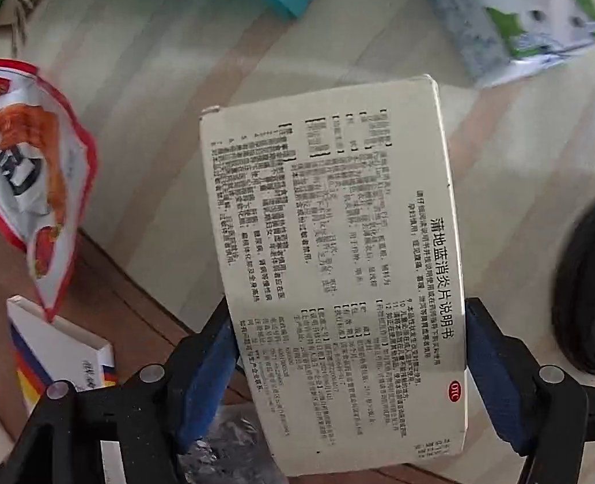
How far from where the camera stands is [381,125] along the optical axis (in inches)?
3.22

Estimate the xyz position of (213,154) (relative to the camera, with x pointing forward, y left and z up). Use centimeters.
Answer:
(8.9, 2.2, 2.2)

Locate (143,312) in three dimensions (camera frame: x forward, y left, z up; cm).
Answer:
(18.7, 8.8, -4.1)

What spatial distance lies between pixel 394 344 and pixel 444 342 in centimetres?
1.4

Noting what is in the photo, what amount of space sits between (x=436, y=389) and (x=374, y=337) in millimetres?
26

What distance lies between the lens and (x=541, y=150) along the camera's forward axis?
148 millimetres

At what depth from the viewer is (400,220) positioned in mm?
86

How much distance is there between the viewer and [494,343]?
0.250ft

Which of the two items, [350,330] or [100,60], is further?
[100,60]

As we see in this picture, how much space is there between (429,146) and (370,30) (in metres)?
0.111

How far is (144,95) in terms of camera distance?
0.578 ft

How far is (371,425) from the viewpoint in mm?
96

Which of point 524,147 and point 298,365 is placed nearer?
point 298,365

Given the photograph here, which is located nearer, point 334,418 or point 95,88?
point 334,418

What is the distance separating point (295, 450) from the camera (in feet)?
0.332

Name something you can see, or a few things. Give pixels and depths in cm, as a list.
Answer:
- box (347, 267): 8.9 cm

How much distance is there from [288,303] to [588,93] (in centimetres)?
19.7

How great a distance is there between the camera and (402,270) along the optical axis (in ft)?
0.289
